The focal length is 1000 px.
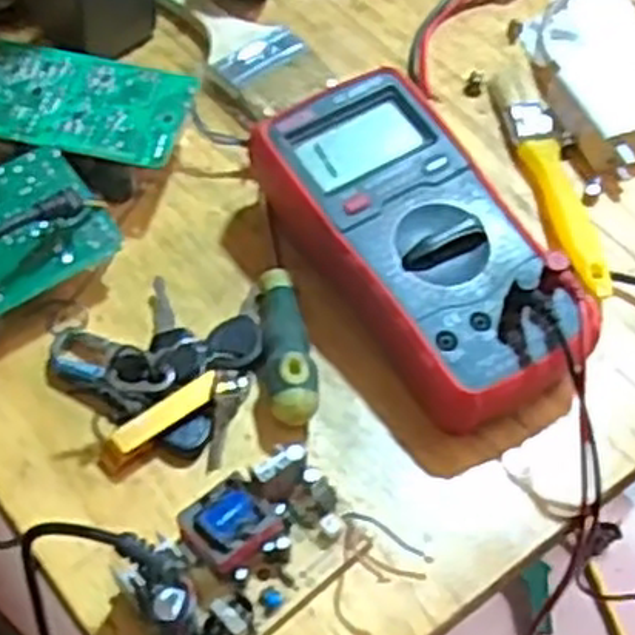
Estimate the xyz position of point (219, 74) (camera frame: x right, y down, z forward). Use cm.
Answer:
(-5.5, -13.7, 57.1)

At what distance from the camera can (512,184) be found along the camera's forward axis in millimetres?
552

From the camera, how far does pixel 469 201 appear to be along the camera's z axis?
18.73 inches

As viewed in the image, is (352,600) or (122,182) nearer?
(352,600)

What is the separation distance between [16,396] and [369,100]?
224 mm

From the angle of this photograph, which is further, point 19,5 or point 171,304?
point 19,5

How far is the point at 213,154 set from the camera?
0.553 m

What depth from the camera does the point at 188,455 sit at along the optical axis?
0.445 m

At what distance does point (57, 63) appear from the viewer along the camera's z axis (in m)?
0.539

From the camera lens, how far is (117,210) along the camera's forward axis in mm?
524

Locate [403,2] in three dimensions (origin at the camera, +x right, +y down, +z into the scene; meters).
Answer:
(0.053, -0.196, 0.631)

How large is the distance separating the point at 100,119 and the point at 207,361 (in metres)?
0.146

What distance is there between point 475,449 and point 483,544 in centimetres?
4.6

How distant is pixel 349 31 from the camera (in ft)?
2.024

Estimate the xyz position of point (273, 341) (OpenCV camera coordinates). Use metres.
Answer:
(-0.020, 0.011, 0.463)

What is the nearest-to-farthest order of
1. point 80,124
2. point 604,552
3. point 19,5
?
point 80,124, point 19,5, point 604,552

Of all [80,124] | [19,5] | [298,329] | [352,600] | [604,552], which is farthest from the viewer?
[604,552]

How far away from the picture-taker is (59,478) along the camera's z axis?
43.6 centimetres

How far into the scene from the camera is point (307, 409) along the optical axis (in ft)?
1.441

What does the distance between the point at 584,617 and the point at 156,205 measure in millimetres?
649

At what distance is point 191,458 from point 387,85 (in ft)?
0.694

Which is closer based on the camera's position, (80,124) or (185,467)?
(185,467)

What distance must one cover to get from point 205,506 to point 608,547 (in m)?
0.710
